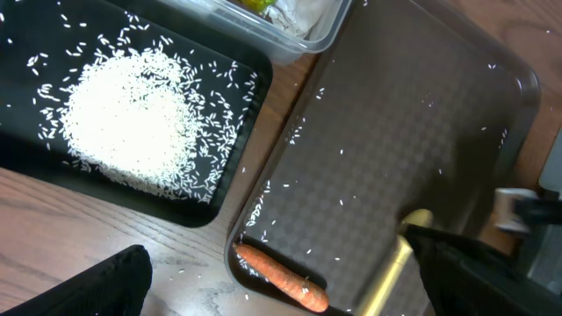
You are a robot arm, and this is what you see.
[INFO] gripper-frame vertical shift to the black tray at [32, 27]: Up: 66 mm.
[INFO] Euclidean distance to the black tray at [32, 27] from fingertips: 338 mm.
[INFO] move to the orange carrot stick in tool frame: Right: 29 mm, then down: 208 mm, then forward: 152 mm.
